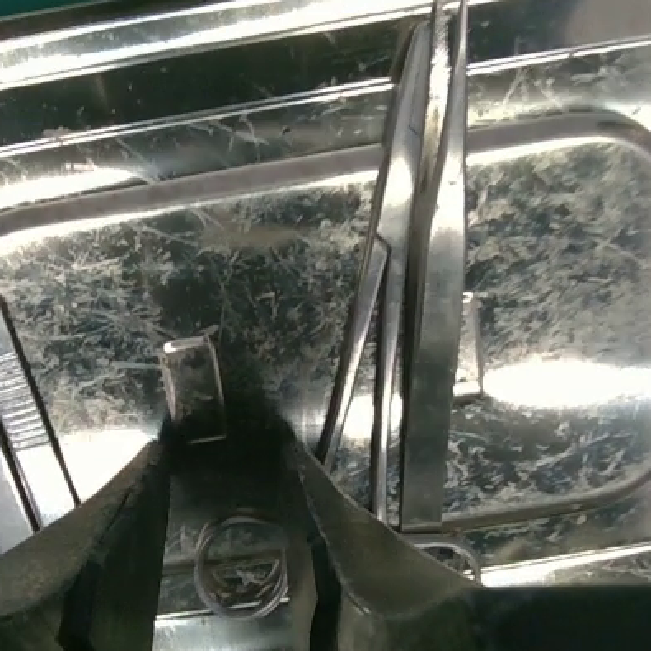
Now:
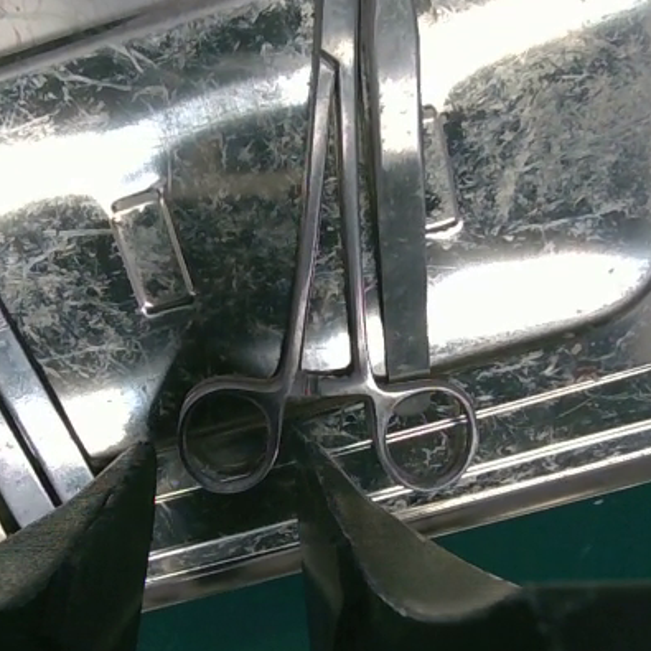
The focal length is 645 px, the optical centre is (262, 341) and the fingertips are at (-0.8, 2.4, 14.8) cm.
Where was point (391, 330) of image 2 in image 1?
[409, 485]
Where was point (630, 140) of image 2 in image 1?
[645, 340]
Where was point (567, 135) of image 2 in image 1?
[589, 330]
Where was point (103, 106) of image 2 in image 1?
[169, 256]
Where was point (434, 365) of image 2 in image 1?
[445, 521]
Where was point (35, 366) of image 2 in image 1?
[68, 481]
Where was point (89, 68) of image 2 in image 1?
[162, 223]
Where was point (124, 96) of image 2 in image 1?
[190, 250]
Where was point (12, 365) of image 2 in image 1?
[46, 476]
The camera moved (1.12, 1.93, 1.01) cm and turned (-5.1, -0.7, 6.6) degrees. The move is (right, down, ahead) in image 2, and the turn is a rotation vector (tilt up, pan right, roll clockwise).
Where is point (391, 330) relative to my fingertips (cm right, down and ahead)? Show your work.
Same point in image 1: (409, 485)
Lens distortion: small
Corrected for the turn = (409, 485) rotated by (5.1, 0.7, -6.6) degrees = (427, 408)
Disparity in y = 408 - 330 = 78 px
Pixels from centre = 408 - 341 = 67 px
Depth = (focal length * move down - pixels from centre * move ahead) / disparity = (645 * 1.93 - 67 * 1.01) / 78 = (1244.85 - 67.67) / 78 = 1177.18 / 78 = 15.1 cm
Right of the camera = (x - centre x) * depth / focal length = (391 - 262) * 15.1 / 645 = 3.0 cm
Down from the camera = (y - centre y) * depth / focal length = (330 - 341) * 15.1 / 645 = -0.3 cm
Offset = (right, down, depth) - fingertips = (3.0, -0.3, 15.1) - (-0.8, 2.4, 14.8) = (3.8, -2.7, 0.3) cm
Between the fingers? no
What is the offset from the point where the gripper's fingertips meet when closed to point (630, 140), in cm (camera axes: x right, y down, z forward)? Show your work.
Same point in image 1: (645, 340)
Lens distortion: small
Corrected for the turn = (645, 340) rotated by (5.1, 0.7, -6.6) degrees = (653, 237)
Disparity in y = 237 - 140 = 97 px
Pixels from centre = 237 - 341 = -104 px
Depth = (focal length * move down - pixels from centre * move ahead) / disparity = (645 * 1.93 - (-104) * 1.01) / 97 = (1244.85 - (-105.04)) / 97 = 1349.89 / 97 = 13.9 cm
Right of the camera ≈ 8.1 cm
Down from the camera ≈ -4.4 cm
Offset = (right, down, depth) - fingertips = (8.1, -4.4, 13.9) - (-0.8, 2.4, 14.8) = (8.9, -6.8, -0.9) cm
Between the fingers? no
